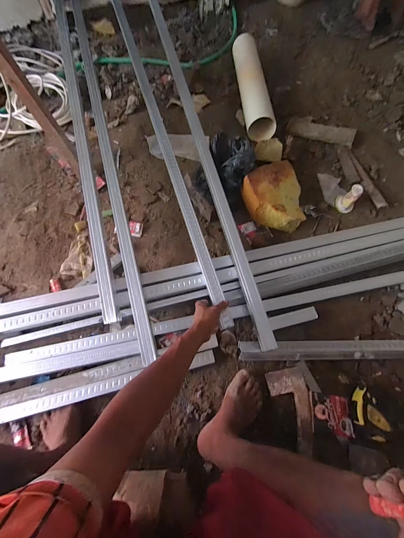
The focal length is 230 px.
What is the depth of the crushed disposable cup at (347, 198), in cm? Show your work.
Endpoints: (358, 183), (339, 212)
Actual size ≈ 12.4 cm
Size in the image = √((358 − 339)² + (212 − 183)²) = 35 px
Depth = focal length × actual size / size in the image = 230 × 12.4 / 35 = 81.5 cm
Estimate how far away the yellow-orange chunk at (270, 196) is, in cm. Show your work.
Endpoints: (284, 160), (284, 232)
Actual size ≈ 25.4 cm
Size in the image = 232 − 160 = 72 px
Depth = focal length × actual size / size in the image = 230 × 25.4 / 72 = 81.1 cm
